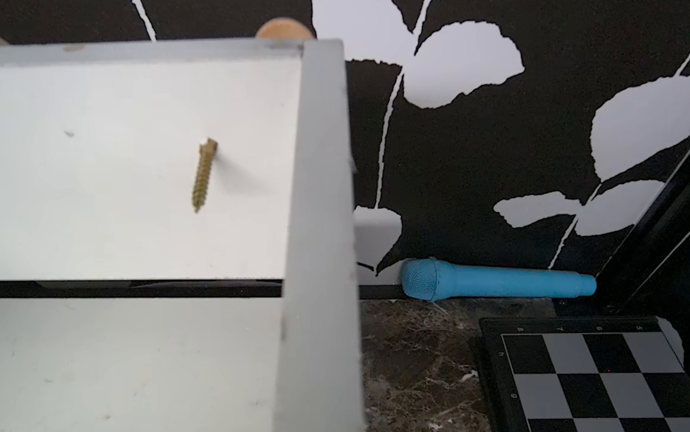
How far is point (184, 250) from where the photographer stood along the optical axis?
147 millimetres

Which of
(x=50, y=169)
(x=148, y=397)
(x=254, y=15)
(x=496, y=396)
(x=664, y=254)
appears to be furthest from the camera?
(x=664, y=254)

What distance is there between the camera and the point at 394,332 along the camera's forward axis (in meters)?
0.456

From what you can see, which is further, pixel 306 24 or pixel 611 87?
pixel 611 87

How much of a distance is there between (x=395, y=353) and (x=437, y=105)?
9.57 inches

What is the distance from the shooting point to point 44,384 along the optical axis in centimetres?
15.8

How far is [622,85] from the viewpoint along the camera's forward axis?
0.355 metres

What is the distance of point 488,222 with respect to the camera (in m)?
0.453

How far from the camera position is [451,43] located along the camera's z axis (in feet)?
1.071

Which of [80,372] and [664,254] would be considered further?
[664,254]

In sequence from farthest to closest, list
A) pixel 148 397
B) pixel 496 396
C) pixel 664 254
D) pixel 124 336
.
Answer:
1. pixel 664 254
2. pixel 496 396
3. pixel 124 336
4. pixel 148 397

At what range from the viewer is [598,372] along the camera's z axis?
385 mm

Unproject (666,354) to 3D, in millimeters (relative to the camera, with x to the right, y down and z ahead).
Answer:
(310, 127, 400)

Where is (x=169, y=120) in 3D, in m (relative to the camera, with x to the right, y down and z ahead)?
(-0.050, -0.025, 0.113)

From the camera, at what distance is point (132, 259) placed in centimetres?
15.1

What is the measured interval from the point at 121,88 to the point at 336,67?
57 millimetres

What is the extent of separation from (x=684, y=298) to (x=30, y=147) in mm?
553

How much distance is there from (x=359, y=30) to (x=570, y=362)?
1.117 ft

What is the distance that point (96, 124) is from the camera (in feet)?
0.371

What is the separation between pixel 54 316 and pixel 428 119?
308 mm

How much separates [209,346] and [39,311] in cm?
9.0

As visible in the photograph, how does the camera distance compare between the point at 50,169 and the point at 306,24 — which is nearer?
the point at 50,169

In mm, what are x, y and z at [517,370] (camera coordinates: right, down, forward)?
(163, 139, 385)
